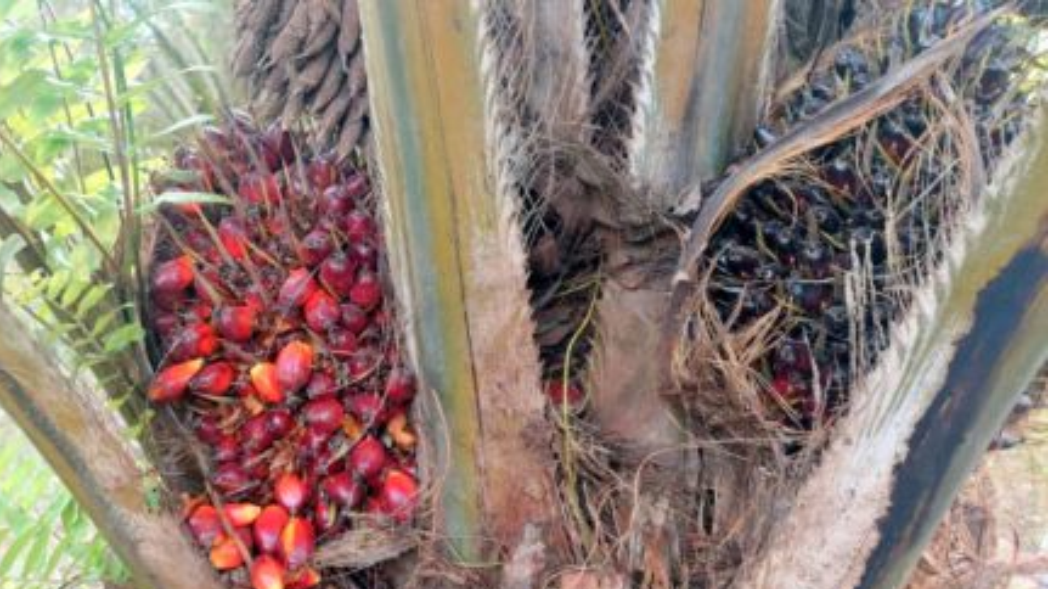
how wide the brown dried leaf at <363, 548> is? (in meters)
roughly 0.033 meters
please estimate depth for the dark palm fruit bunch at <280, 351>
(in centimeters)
roughly 136.8 centimeters
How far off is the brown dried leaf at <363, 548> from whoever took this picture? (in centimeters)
roughly 135.9 centimeters
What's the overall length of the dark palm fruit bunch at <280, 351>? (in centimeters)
roughly 40.0 centimeters
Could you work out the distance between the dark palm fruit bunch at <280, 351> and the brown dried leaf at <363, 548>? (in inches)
roughly 7.1 inches
